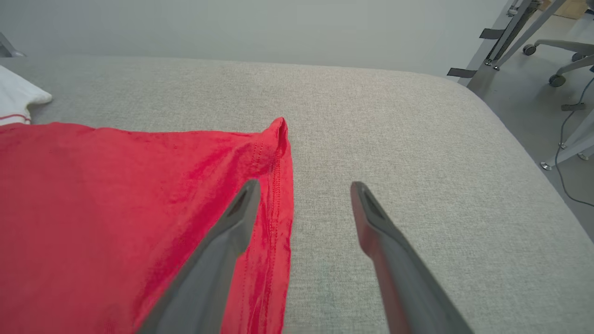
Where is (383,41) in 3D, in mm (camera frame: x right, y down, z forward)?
(182, -256, 464)

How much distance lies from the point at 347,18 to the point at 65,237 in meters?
0.512

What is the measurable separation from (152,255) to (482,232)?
252mm

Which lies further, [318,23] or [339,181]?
[318,23]

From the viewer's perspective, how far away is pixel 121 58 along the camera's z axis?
0.325m

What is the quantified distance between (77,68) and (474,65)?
0.725m

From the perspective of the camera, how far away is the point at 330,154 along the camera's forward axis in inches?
8.58

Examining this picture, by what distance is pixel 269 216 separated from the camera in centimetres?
17.1

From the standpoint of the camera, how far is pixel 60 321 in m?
0.126

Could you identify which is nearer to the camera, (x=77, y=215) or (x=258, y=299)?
(x=258, y=299)

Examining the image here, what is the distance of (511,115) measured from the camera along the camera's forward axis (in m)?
0.996

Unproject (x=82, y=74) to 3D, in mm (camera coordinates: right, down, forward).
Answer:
(-276, -119, 285)

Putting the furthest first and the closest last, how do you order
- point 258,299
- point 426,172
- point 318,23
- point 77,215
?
point 318,23
point 426,172
point 77,215
point 258,299

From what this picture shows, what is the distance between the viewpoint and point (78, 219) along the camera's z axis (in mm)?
161

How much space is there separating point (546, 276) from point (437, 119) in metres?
0.180

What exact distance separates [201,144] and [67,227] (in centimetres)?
11.3

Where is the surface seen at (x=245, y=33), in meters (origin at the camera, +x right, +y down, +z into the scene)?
(-0.104, -0.277, 0.473)

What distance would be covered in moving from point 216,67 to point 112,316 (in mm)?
294

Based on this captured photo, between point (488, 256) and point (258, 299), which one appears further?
point (488, 256)

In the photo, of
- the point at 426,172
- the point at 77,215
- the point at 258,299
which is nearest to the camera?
the point at 258,299

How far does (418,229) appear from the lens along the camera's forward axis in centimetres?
18.0

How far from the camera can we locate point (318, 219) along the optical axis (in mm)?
178

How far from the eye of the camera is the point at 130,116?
0.231 m
